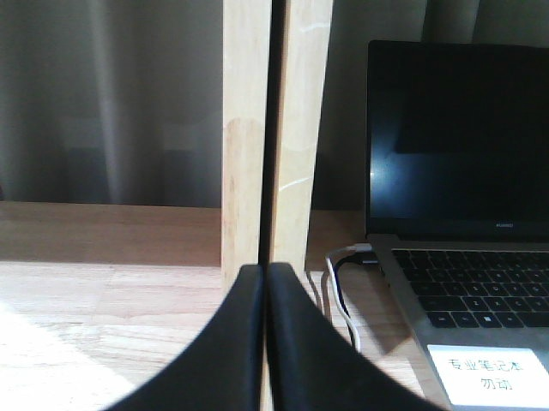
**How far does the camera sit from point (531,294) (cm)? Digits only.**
36.7

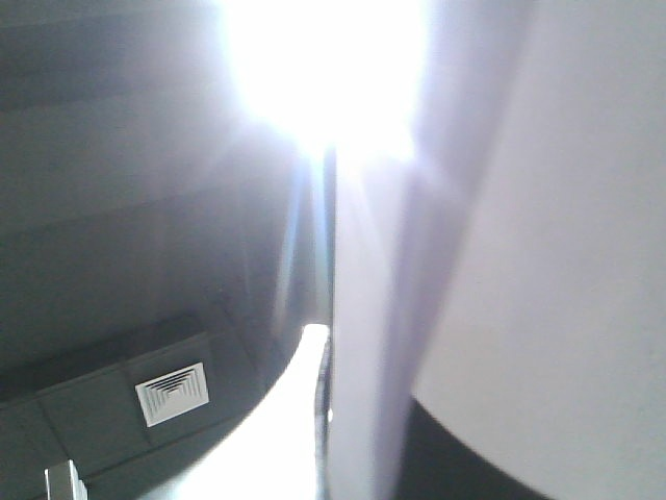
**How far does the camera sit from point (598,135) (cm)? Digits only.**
14.5

